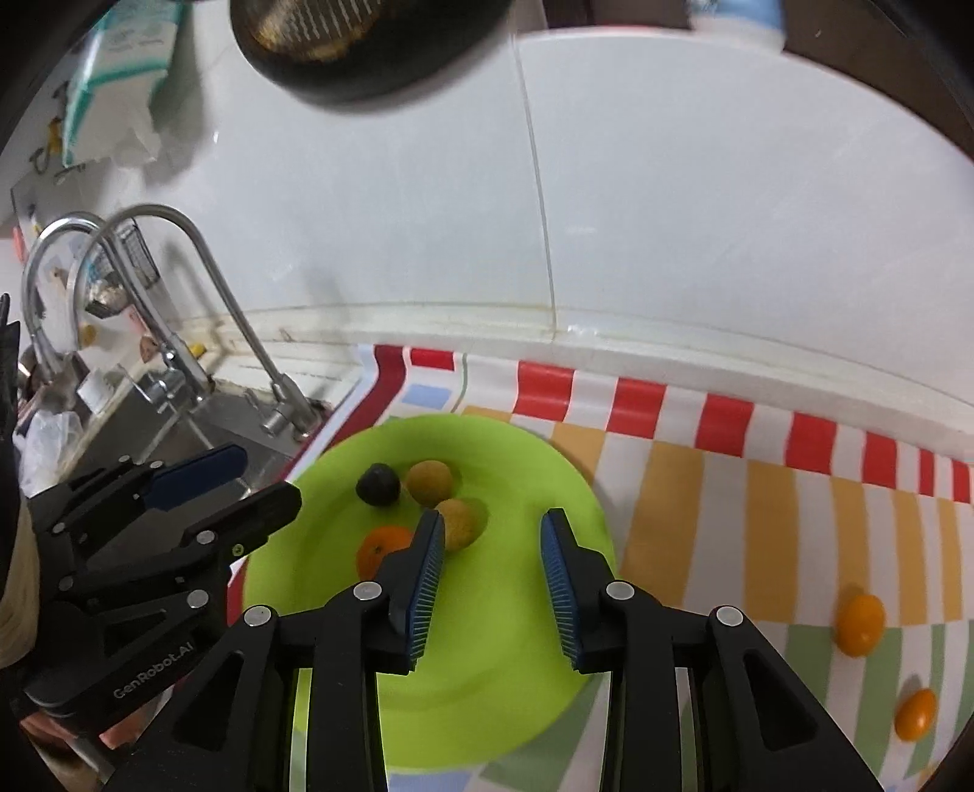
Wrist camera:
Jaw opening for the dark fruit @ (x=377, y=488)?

1.0 in

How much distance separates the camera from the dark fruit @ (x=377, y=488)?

8.4 in

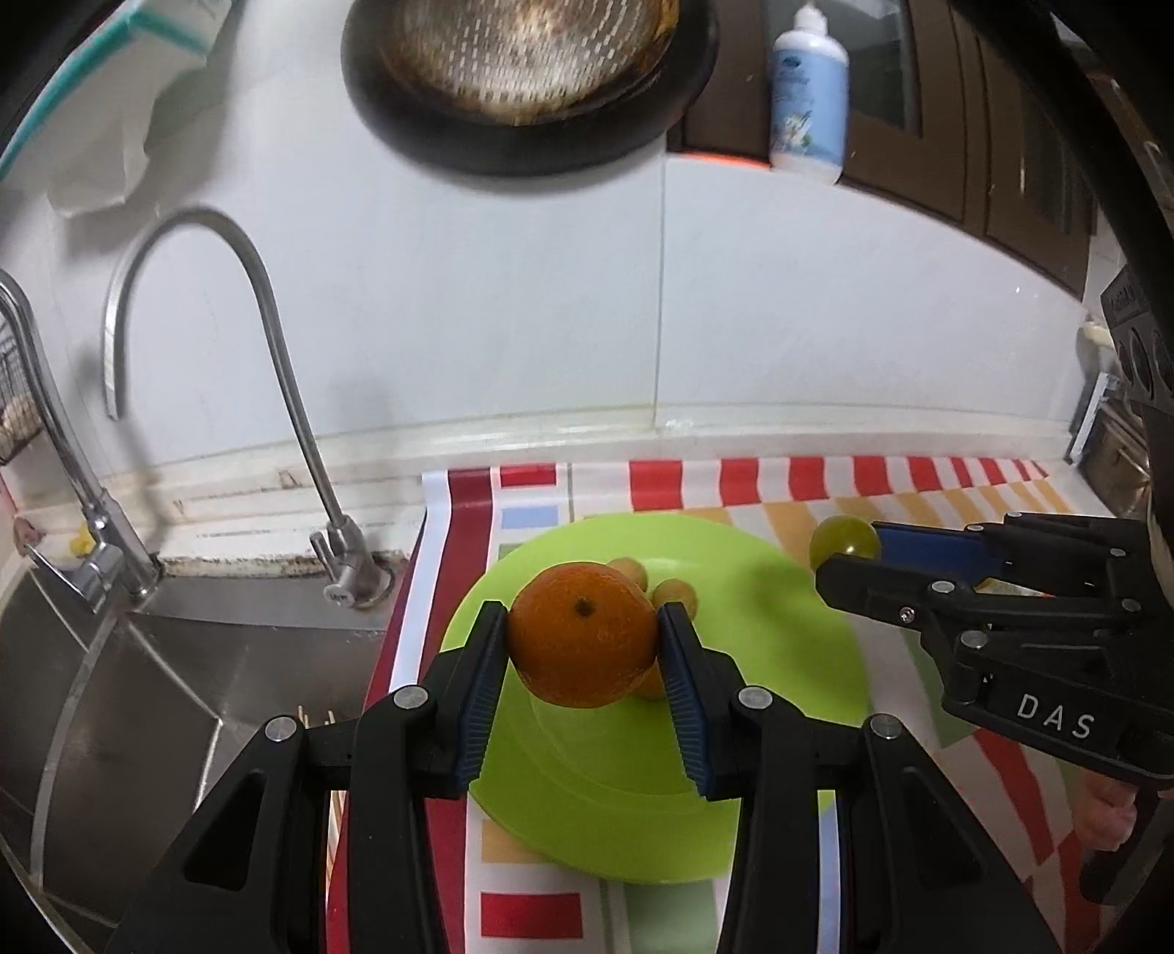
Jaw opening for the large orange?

1.5 in

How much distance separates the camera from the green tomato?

5.5 in

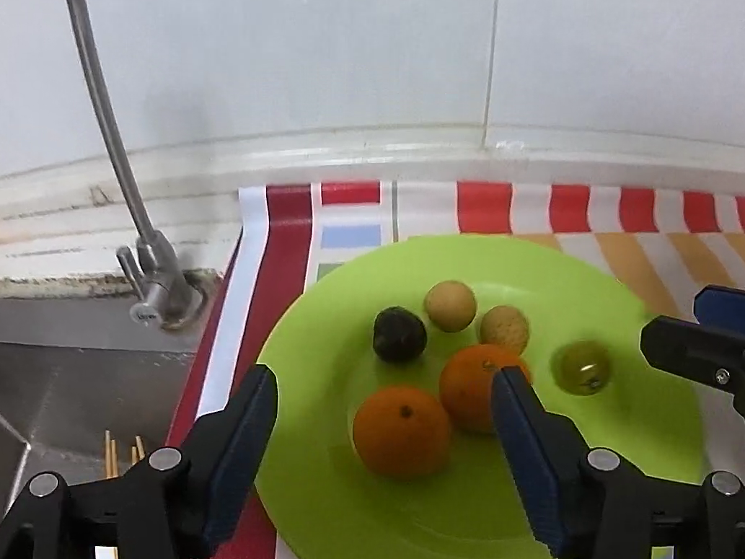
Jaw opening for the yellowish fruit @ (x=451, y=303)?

1.0 in

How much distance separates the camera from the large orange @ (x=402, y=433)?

6.2 in

